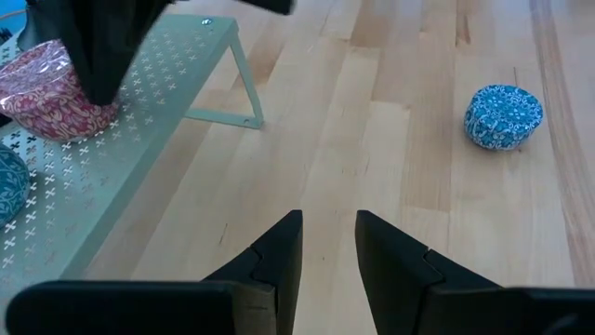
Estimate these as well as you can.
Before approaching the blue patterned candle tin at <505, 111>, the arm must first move 19cm right and 1cm up.
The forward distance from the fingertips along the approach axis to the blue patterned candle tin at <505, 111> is 20cm.
